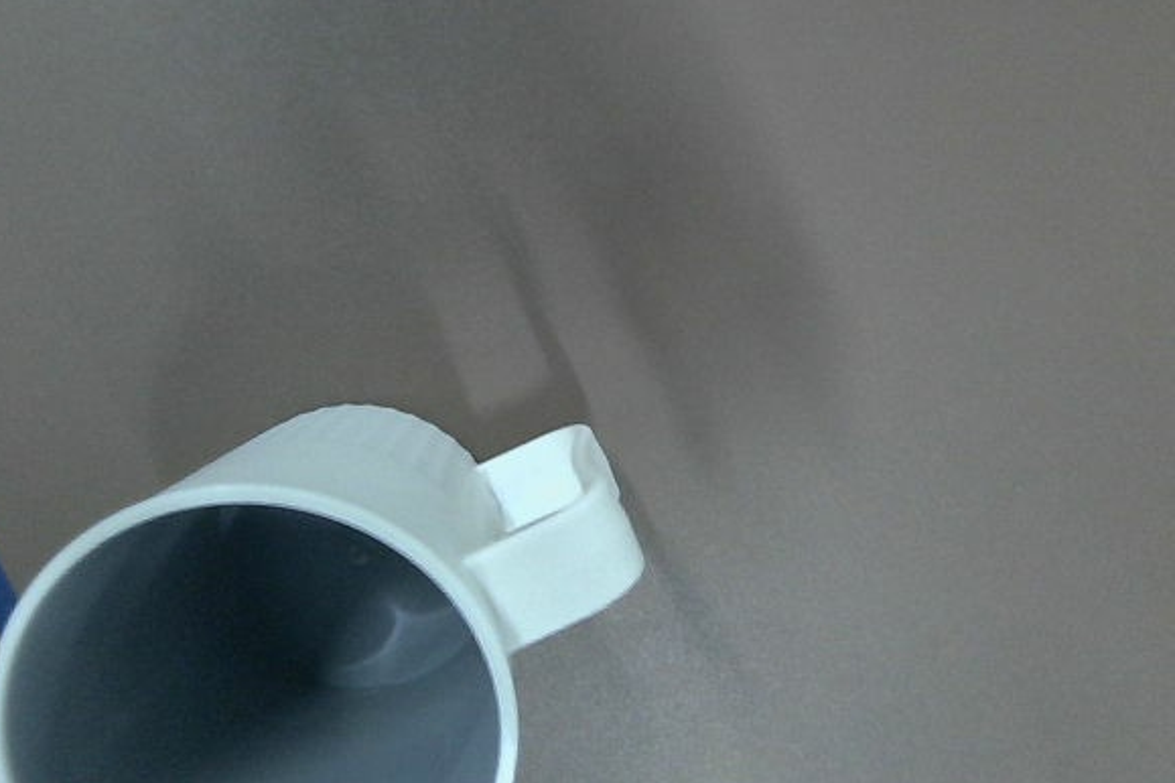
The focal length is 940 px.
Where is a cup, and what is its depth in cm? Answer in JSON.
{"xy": [256, 660], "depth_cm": 23.3}
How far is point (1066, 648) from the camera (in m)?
0.250
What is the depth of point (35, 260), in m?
0.238
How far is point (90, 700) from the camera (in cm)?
17.3
